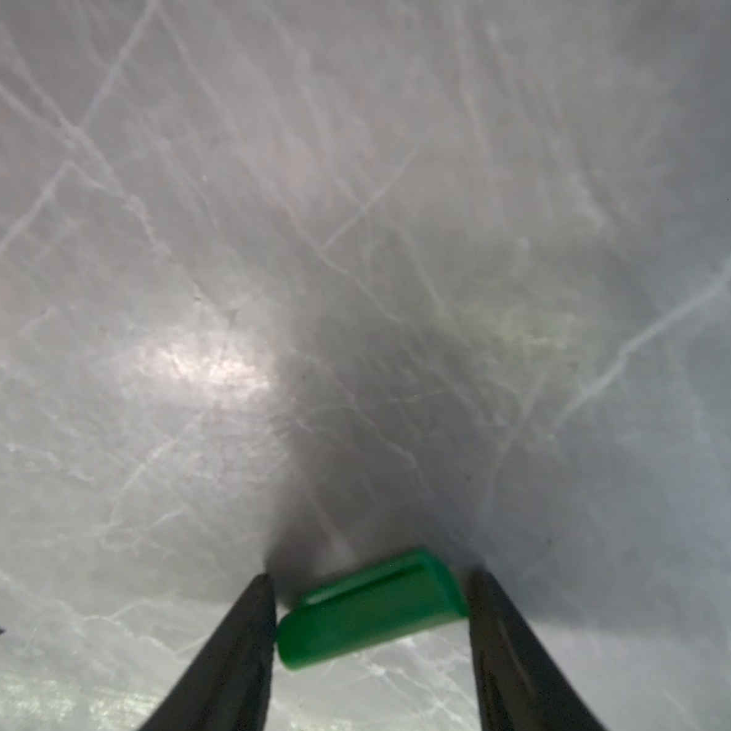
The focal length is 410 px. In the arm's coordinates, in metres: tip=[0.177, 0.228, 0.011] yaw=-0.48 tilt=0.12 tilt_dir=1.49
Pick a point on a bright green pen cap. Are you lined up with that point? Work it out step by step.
Bright green pen cap: pixel (370, 608)
Going straight down, the gripper lands at: (374, 596)
Gap right in the picture ~ 0.000 m
Gap up in the picture ~ 0.001 m
Picture right, in the arm's axes = (cos(yaw), sin(yaw)) = (cos(-0.48), sin(-0.48)) = (0.887, -0.462)
Picture up, in the arm's axes = (-sin(yaw), cos(yaw)) = (0.462, 0.887)
Move = gap right * picture right + gap up * picture up = 0.000 * (0.887, -0.462) + 0.001 * (0.462, 0.887) = (0.000, 0.001) m
New position = tip + move = (0.177, 0.228) + (0.000, 0.001) = (0.177, 0.229) m
Length of the move = sqrt(0.000**2 + 0.001**2) = 0.001 m
Lined up (within 0.02 m)? 0.001 < 0.02, so yes
